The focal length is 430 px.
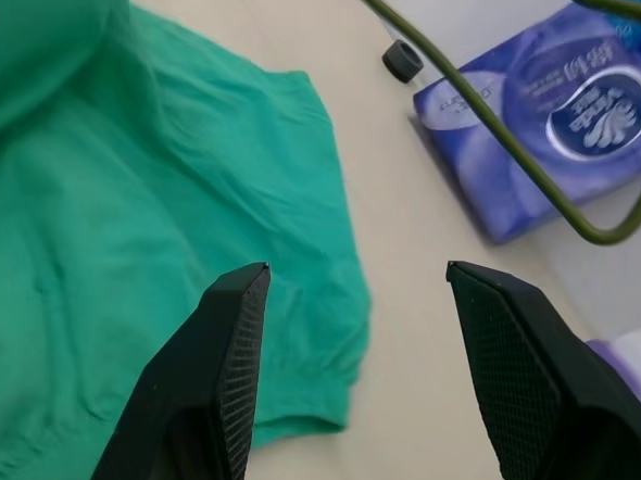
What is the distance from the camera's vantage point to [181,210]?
0.252 metres

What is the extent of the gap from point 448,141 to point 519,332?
0.535m

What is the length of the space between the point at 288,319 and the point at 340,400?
55 mm

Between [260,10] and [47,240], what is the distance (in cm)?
40.9

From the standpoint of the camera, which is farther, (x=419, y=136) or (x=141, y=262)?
(x=419, y=136)

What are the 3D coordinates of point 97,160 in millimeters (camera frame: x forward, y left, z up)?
(228, 121, 43)

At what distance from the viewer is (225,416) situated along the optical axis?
0.064 m

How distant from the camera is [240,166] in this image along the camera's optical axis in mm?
313

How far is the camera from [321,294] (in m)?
0.285

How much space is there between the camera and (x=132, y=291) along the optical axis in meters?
0.199

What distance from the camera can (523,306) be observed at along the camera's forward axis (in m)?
0.074

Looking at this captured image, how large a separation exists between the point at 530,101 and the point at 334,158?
30.3cm

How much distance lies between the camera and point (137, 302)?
0.651 feet

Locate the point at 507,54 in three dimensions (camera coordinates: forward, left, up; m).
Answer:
(0.552, -0.243, 0.241)

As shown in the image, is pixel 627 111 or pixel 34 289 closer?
pixel 34 289

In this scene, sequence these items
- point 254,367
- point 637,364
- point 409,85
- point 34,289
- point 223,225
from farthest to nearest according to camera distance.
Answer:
point 409,85, point 637,364, point 223,225, point 34,289, point 254,367

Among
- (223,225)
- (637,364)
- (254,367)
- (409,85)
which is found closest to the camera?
(254,367)

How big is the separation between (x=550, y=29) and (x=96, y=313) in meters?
0.604

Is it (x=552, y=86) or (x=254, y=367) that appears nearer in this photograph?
(x=254, y=367)

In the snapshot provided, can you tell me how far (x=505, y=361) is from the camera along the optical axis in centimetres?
7.5

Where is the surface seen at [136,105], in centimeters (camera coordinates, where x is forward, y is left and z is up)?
(27.0, 11.8, 8.6)

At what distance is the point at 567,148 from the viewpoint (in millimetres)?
515

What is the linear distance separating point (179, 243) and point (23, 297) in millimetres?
80
